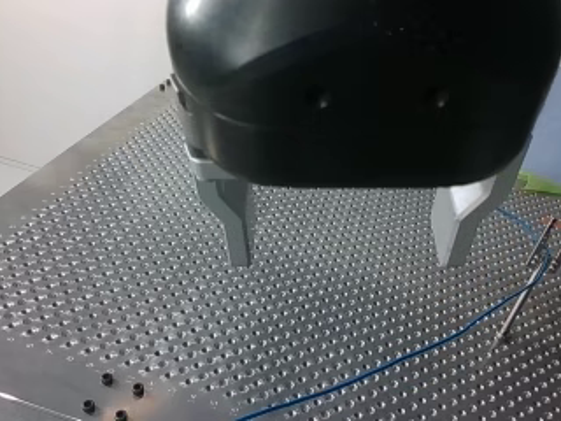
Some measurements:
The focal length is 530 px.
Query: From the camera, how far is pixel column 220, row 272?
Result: The camera is 629 mm from pixel column 220, row 272.
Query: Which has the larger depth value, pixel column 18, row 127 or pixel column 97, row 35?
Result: Pixel column 18, row 127 is the farther one.
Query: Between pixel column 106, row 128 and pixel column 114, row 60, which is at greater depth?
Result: Pixel column 114, row 60.
